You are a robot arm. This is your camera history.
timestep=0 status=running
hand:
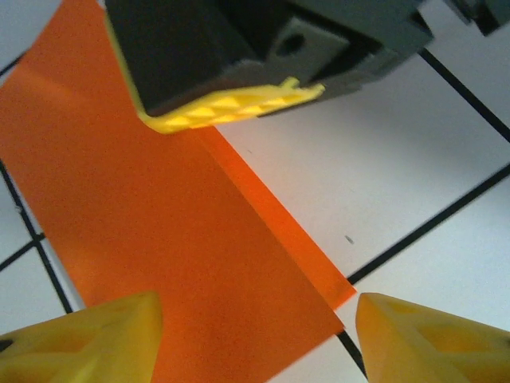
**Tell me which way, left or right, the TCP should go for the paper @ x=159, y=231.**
left

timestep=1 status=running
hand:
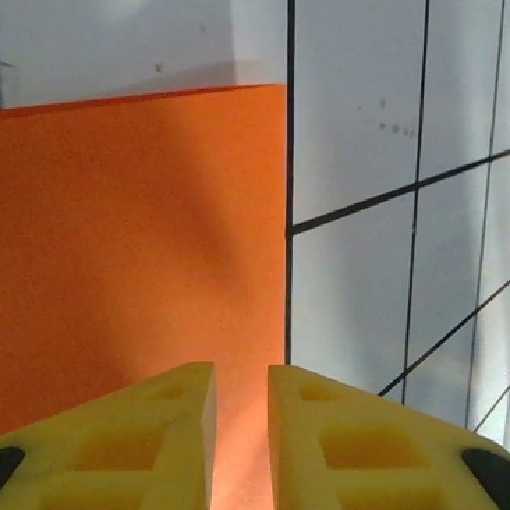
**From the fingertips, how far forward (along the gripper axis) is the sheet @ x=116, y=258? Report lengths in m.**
0.043

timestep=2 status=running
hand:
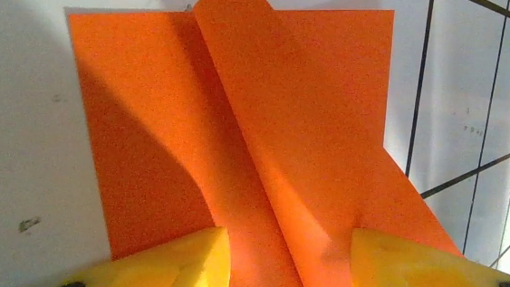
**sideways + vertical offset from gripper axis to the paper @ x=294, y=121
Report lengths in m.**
right: 0.001, up: 0.033

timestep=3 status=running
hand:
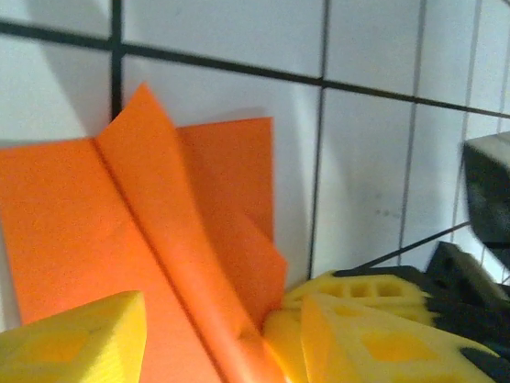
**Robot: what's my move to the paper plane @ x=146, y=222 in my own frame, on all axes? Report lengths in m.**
left: 0.024, up: 0.009, forward: 0.027

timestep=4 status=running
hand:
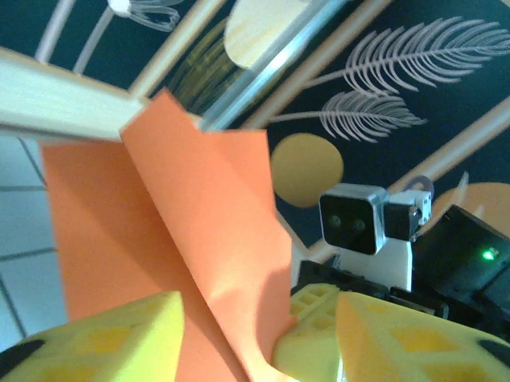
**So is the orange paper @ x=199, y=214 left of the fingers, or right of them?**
left

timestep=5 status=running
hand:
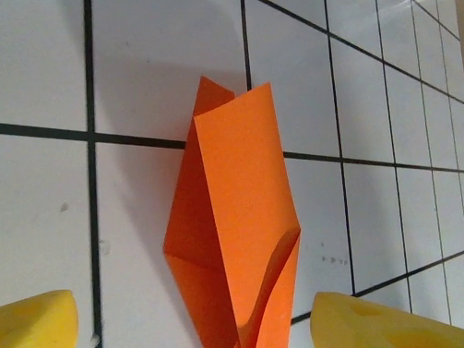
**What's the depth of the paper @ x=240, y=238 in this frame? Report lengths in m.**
0.170

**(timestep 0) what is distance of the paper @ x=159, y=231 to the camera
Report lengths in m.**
0.145

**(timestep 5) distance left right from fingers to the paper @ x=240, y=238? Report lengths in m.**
right: 0.023

